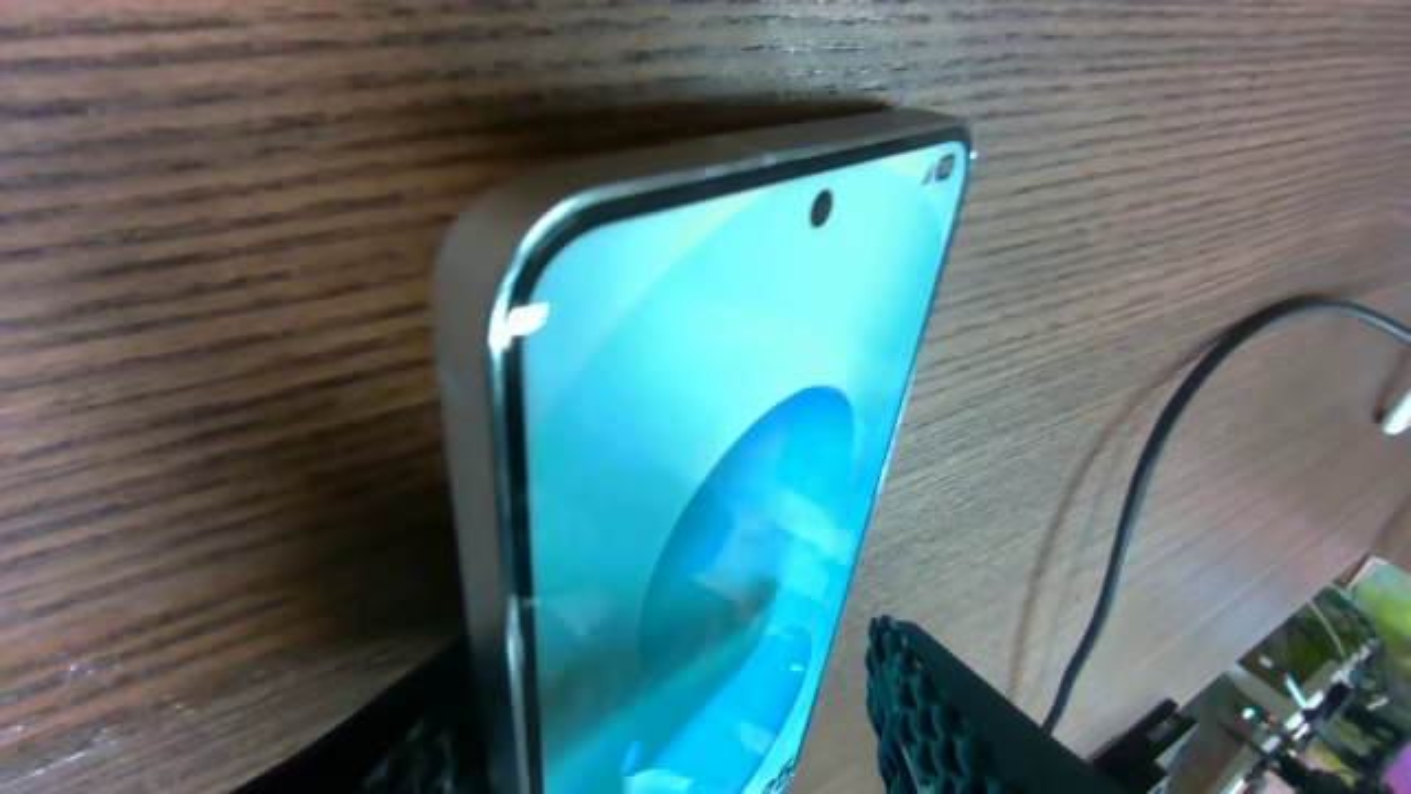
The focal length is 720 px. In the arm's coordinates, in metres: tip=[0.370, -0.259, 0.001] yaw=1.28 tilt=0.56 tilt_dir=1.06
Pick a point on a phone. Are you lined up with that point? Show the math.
Phone: at (688, 283)
Where the gripper would land: (699, 651)
Offset right in the picture ≈ -0.003 m
Offset up in the picture ≈ 0.055 m
Picture right, in the arm's axes = (cos(yaw), sin(yaw)) = (cos(1.28), sin(1.28)) = (0.287, 0.958)
Picture up, in the arm's axes = (-sin(yaw), cos(yaw)) = (-0.958, 0.287)
Move = offset right × picture right + offset up × picture up = -0.003 × (0.287, 0.958) + 0.055 × (-0.958, 0.287) = (-0.054, 0.013) m
Goal = tip + move = (0.370, -0.259) + (-0.054, 0.013) = (0.316, -0.246) m
Length of the move = √((-0.054)² + 0.013²) = 0.056 m
Lined up (within 0.02 m)? 0.056 ≥ 0.02, so no
